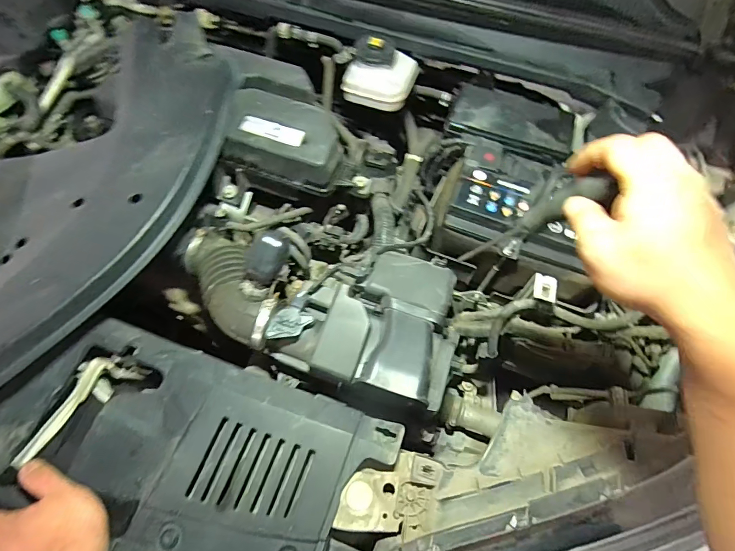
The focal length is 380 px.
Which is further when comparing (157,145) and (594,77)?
(594,77)

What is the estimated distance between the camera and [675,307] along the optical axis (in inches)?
9.18

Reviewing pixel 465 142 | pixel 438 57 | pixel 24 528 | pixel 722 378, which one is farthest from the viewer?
pixel 438 57

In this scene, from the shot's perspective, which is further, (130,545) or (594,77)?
(594,77)

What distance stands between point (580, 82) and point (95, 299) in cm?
79.1

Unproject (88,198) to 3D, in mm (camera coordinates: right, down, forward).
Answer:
(-381, -105, 523)

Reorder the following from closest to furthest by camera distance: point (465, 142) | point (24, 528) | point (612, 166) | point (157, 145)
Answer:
point (612, 166) < point (24, 528) < point (157, 145) < point (465, 142)

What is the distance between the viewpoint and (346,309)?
50.0 centimetres

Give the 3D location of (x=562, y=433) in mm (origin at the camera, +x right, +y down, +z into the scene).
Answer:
(228, 185, 448)

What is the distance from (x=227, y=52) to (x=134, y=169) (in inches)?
10.66

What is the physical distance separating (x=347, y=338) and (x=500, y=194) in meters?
0.313

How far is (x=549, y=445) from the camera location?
445 millimetres

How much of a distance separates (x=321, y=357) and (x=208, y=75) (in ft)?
1.603

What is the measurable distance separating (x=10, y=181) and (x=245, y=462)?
0.502 m

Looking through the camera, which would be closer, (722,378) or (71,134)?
(722,378)

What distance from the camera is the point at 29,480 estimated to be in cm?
41.0

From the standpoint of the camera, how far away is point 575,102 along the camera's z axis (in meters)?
0.693

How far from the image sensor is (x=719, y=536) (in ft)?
0.837

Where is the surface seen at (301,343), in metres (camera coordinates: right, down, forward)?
(-0.088, 0.091, 0.509)

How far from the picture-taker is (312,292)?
1.758 feet

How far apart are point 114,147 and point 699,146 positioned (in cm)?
87.1

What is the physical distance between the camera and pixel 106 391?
517mm

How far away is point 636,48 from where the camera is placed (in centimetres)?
65.0
